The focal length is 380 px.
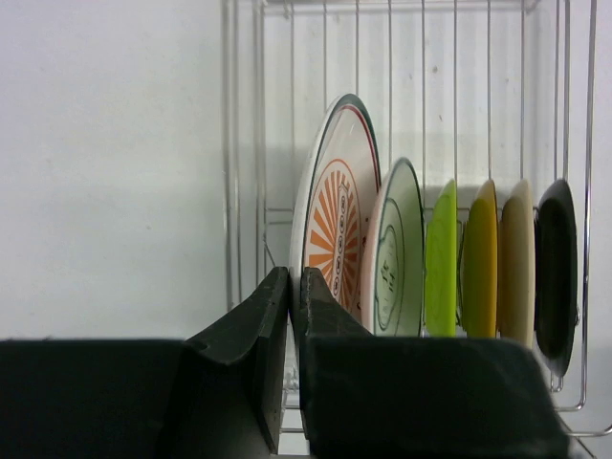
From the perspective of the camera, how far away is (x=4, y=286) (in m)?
0.39

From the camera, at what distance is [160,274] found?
0.38 metres

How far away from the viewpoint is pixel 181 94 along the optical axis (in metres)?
0.37

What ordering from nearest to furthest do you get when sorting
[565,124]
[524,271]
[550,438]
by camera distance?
1. [550,438]
2. [524,271]
3. [565,124]

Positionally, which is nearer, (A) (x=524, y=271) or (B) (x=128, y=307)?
(A) (x=524, y=271)

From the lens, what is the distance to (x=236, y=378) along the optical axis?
0.05 metres

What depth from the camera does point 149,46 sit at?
36.7cm

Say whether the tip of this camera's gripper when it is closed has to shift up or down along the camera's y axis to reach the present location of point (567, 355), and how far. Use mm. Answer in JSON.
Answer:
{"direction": "down", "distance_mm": 63}

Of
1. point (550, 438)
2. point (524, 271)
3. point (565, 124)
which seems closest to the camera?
point (550, 438)

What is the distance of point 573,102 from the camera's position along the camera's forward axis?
13.80 inches

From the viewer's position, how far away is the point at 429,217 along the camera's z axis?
0.36 m

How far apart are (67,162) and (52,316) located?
160mm

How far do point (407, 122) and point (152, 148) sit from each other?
25.2 centimetres

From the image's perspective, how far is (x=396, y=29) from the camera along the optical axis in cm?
35.5

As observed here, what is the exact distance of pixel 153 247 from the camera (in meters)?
0.38

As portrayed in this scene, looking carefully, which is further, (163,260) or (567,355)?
(163,260)

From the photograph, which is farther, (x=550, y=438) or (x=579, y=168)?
(x=579, y=168)

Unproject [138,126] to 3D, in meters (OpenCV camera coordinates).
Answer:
(-0.170, -0.108, 0.371)

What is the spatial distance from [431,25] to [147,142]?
0.980ft

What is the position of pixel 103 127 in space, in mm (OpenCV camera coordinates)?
(-206, -108, 373)

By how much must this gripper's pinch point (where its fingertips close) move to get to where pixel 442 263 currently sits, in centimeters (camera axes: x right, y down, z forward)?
(8.7, 0.1, 7.6)

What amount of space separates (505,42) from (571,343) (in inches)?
10.92

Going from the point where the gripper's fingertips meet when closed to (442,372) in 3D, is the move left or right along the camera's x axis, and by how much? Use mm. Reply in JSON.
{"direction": "right", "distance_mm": 17}

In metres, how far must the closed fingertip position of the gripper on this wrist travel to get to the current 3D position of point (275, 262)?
0.22

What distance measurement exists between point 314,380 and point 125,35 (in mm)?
432

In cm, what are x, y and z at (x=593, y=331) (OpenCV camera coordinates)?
(27.7, 9.4, 35.9)

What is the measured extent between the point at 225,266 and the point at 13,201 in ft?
0.76
